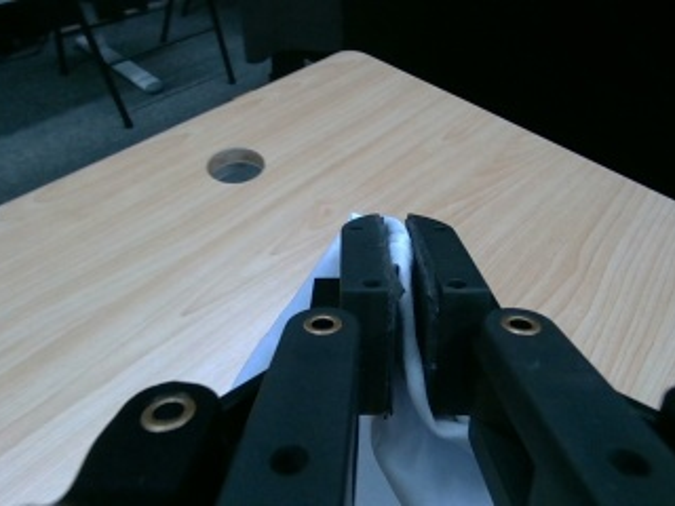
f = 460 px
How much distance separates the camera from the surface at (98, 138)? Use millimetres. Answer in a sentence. The distance from the camera to the surface at (98, 138) is 1524mm.
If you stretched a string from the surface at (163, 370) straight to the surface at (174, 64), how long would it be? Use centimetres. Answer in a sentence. distance from the surface at (163, 370) to the surface at (174, 64) is roughly 184.5cm
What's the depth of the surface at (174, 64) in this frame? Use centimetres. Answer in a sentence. The surface at (174, 64) lies at roughly 183.9cm from the camera.
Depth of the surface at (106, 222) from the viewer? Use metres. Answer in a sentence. The camera sees the surface at (106, 222) at a depth of 0.357m.
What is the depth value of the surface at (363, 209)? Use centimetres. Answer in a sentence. Seen from the camera, the surface at (363, 209) lies at a depth of 37.8cm.
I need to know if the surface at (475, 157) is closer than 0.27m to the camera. No
